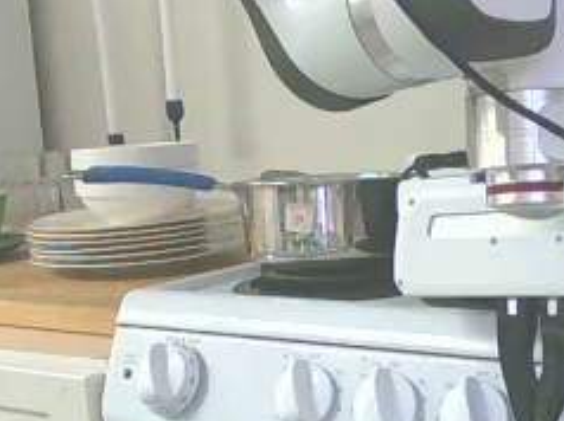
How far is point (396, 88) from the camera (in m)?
0.553
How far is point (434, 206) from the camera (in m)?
0.616
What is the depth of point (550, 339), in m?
0.579
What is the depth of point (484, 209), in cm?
59.9
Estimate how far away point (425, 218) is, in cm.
62.0
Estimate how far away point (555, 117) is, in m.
0.550
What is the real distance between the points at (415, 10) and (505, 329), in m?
0.217
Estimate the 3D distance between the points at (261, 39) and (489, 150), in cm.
15.7
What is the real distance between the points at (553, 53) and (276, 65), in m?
0.170
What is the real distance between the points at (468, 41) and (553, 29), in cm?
6.3
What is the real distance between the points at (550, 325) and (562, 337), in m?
0.010
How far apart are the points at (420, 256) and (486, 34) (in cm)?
17.8
